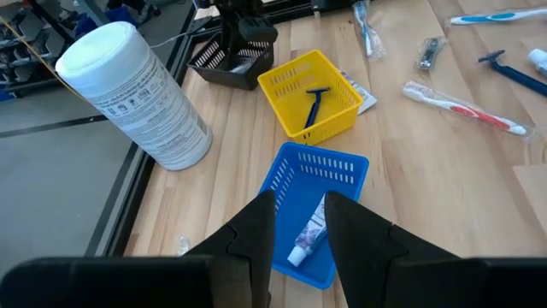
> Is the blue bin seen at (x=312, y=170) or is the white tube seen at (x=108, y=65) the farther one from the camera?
The blue bin
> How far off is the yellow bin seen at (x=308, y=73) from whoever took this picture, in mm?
Approximately 477 mm
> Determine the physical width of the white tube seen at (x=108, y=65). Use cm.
Approximately 10.0 cm
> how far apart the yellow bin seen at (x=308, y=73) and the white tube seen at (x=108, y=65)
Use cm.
Approximately 30.0 cm
